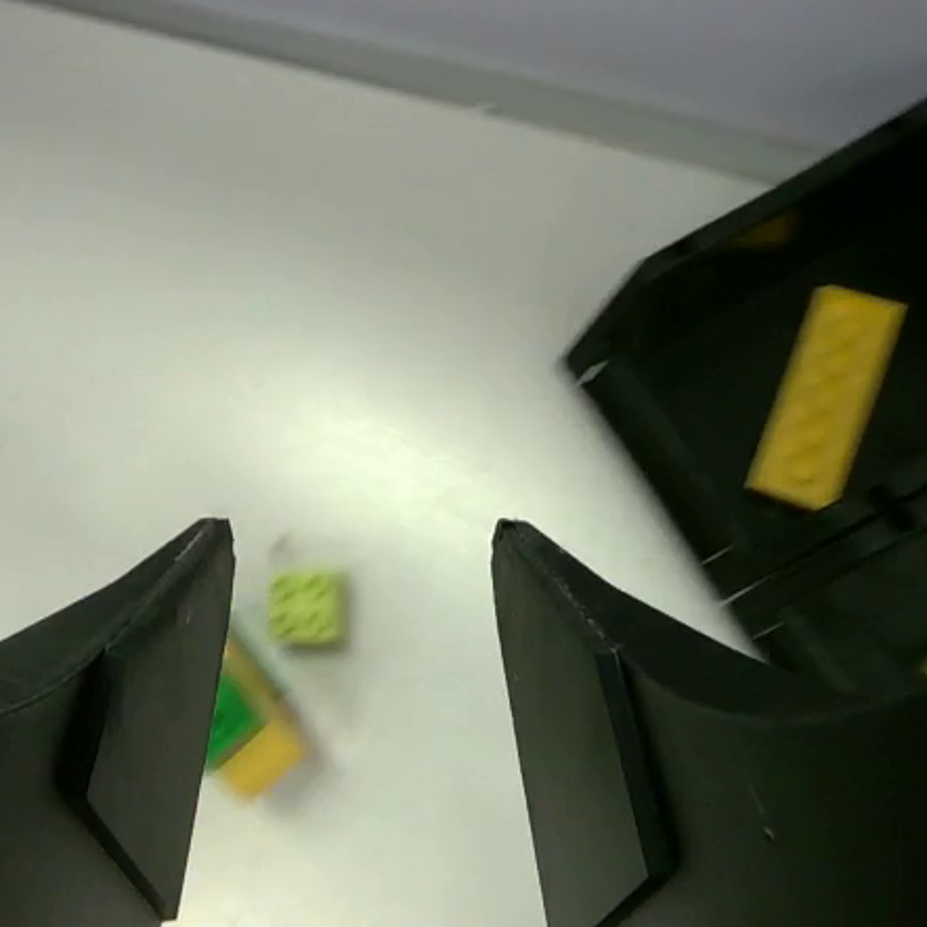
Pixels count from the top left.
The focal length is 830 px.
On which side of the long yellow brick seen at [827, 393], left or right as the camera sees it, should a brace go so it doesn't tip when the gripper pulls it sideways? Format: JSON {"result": "left"}
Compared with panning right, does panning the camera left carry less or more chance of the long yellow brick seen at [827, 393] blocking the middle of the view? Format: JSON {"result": "less"}
